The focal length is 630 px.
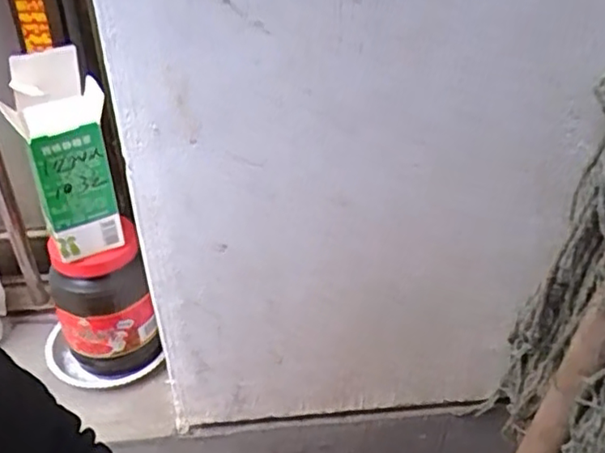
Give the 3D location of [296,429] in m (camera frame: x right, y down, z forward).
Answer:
(-0.005, 0.196, 0.608)

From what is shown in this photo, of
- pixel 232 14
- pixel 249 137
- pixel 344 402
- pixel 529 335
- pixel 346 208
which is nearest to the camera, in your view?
pixel 232 14

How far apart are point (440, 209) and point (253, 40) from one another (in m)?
0.20

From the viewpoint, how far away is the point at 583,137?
44.2 cm

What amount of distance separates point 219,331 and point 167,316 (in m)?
0.04

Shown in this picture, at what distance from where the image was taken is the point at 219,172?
437mm

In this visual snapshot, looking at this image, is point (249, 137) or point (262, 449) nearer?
point (249, 137)

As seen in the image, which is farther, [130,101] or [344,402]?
[344,402]

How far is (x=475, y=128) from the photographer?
17.81 inches

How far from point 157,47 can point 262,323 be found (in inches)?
9.45

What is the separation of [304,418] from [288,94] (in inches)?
13.03

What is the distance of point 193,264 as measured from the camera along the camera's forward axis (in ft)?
1.57

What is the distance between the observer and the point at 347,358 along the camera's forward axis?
0.56m

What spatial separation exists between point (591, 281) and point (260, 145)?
0.27 metres

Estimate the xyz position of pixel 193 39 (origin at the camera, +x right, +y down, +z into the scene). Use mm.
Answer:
(-65, -113, 383)

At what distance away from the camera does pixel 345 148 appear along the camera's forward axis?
42.6 cm

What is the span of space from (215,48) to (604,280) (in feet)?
0.90

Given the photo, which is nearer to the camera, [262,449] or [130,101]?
[130,101]

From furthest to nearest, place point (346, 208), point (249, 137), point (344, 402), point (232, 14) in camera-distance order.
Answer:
point (344, 402)
point (346, 208)
point (249, 137)
point (232, 14)

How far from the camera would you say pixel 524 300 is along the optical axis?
52.4 centimetres

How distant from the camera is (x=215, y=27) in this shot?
0.38m

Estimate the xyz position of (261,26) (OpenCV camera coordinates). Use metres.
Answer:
(-0.025, -0.122, 0.388)

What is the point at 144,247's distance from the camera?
464 millimetres
